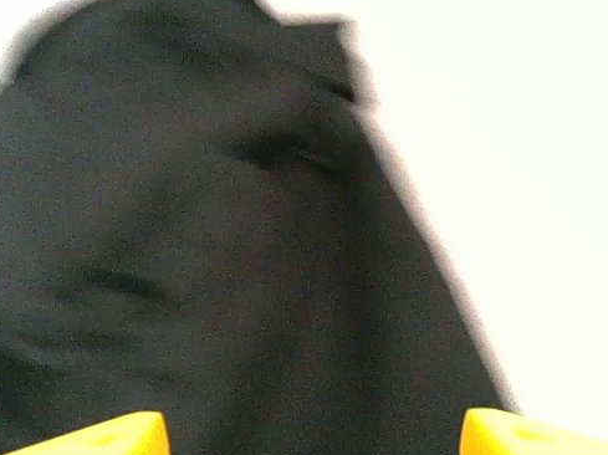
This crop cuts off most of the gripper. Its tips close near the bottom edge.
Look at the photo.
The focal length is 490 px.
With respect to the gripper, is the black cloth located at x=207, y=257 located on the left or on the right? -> Left.
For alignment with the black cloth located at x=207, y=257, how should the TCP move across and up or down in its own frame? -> Left: 48 millimetres, down: 31 millimetres.
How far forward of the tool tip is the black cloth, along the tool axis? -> 136 millimetres.
